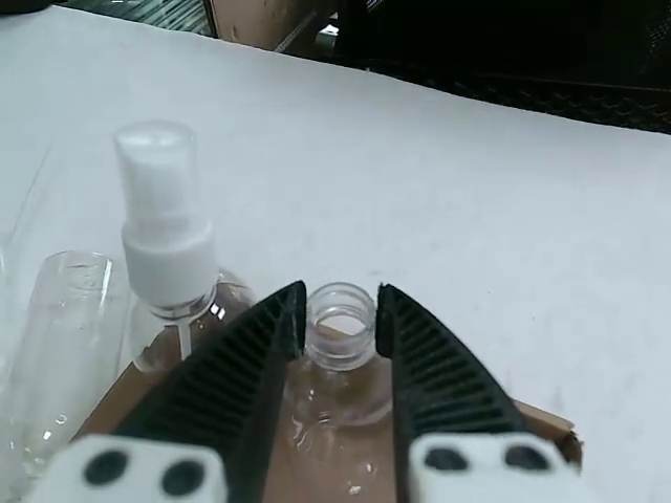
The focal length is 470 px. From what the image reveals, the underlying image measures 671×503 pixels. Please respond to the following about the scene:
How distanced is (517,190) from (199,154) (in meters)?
0.241

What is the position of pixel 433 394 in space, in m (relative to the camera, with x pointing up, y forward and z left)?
(-0.029, 0.096, -0.018)

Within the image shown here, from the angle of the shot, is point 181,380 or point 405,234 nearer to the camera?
point 181,380

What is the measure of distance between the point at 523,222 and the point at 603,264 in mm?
55

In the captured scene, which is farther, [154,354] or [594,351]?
[594,351]

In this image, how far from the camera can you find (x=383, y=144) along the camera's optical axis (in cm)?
38.1

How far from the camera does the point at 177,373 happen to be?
0.097 m

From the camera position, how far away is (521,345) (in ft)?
0.847

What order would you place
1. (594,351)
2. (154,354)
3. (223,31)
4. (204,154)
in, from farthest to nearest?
(223,31) > (204,154) > (594,351) > (154,354)

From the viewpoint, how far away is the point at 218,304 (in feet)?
0.489

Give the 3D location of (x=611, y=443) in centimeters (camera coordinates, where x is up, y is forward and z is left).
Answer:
(-8.9, 21.9, -12.4)

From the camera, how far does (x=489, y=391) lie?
3.78 inches

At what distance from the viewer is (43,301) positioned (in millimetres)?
275

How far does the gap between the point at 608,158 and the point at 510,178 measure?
0.084 m

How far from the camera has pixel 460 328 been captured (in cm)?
26.4

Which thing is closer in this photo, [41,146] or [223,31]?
[41,146]

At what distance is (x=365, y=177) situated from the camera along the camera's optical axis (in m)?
0.353

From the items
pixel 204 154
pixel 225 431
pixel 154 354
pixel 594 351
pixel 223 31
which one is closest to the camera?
pixel 225 431

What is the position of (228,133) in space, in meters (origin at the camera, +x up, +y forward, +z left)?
(0.096, 0.385, 0.095)

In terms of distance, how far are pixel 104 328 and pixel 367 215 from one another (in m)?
0.176

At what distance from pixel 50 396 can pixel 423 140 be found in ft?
0.996

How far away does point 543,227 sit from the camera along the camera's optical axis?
12.67 inches

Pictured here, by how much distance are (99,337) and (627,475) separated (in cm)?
27.0
